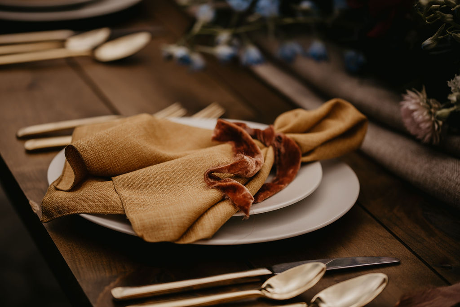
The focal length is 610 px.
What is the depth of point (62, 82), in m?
0.759
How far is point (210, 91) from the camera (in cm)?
78.3
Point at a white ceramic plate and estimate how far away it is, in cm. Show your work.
Pixel: (278, 219)
Edges: (85, 217), (356, 199)
Apparent span = √((356 − 85)² + (217 − 199)²) = 272 px
Physical span ≈ 23.2 cm
Distance = focal length × physical span ÷ apparent span = 610 × 23.2 ÷ 272 = 52.0 cm
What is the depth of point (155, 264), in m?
0.494
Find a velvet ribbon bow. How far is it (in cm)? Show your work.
Pixel: (253, 162)
Edges: (204, 178), (299, 147)
Apparent span = √((299 − 204)² + (178 − 147)²) = 100 px
Physical span ≈ 9.1 cm
Distance = focal length × physical span ÷ apparent span = 610 × 9.1 ÷ 100 = 55.5 cm
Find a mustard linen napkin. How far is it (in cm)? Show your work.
Pixel: (179, 168)
Edges: (43, 199), (365, 131)
Apparent span = √((365 − 43)² + (199 − 131)²) = 329 px
Physical span ≈ 28.1 cm
Distance = focal length × physical span ÷ apparent span = 610 × 28.1 ÷ 329 = 52.1 cm
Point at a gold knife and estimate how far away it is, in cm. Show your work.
Pixel: (242, 277)
Edges: (113, 293), (399, 259)
Apparent span = √((399 − 113)² + (293 − 259)²) = 288 px
Physical span ≈ 22.1 cm
Distance = focal length × physical span ÷ apparent span = 610 × 22.1 ÷ 288 = 46.8 cm
